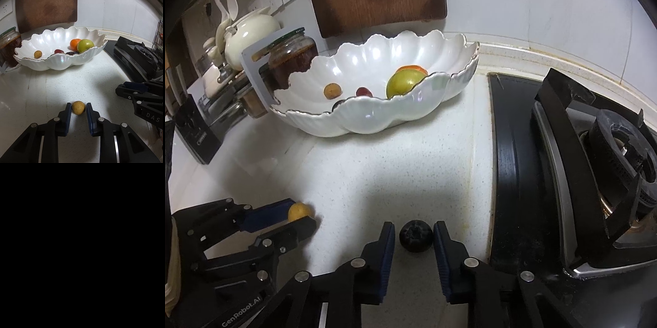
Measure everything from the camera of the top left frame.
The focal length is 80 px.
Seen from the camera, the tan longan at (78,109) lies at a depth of 4 inches.
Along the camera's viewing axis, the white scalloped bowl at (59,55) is 4 inches out.
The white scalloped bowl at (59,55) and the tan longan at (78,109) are 3 inches apart.
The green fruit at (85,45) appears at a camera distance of 7 inches.
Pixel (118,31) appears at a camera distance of 15 inches.
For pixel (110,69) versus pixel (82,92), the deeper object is pixel (110,69).
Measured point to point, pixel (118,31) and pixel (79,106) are 20 inches apart.
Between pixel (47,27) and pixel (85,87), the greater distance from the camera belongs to pixel (47,27).
